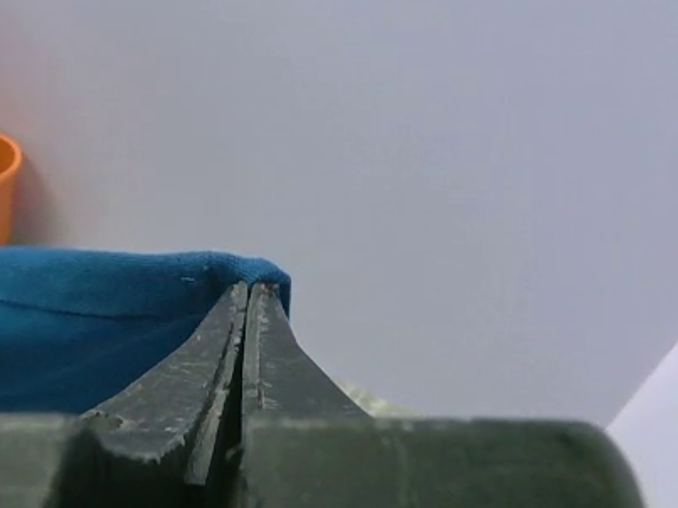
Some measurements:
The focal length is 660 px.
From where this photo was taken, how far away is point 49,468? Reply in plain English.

The range from the camera to point 49,468 is 1.3 in.

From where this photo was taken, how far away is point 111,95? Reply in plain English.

The range from the camera to point 111,95 is 33.2 in.

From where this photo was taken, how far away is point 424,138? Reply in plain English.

The range from the camera to point 424,138 is 29.7 in.

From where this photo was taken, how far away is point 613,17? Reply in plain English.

The range from the camera to point 613,17 is 24.8 in.

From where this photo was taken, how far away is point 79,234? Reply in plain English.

The range from the camera to point 79,234 is 39.5 in.

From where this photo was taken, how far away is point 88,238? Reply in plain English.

The range from the camera to point 88,238 is 39.5 in.

